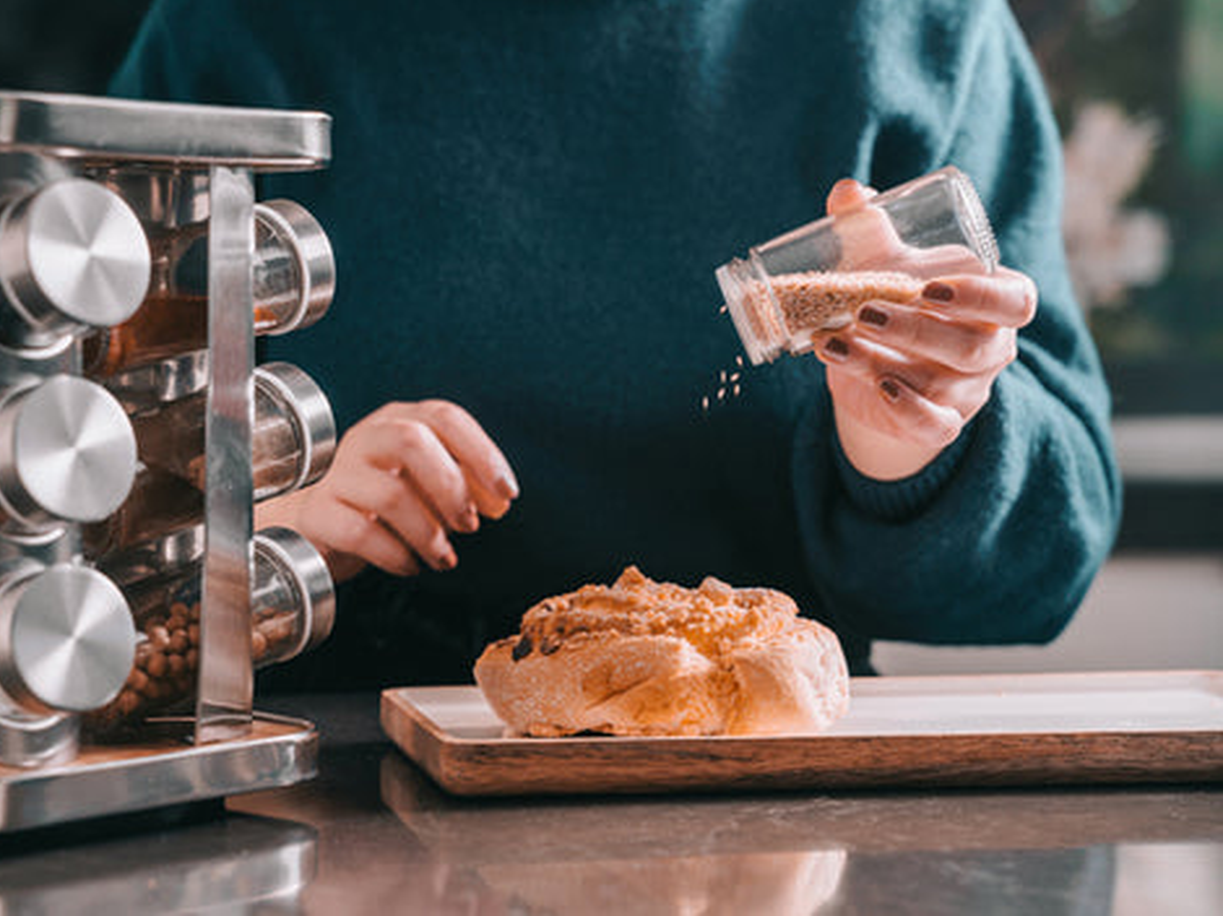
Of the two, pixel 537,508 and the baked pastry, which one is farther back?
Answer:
pixel 537,508
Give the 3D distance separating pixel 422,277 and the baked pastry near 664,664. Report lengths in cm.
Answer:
41 centimetres
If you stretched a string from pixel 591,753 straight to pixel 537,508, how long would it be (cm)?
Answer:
41 centimetres
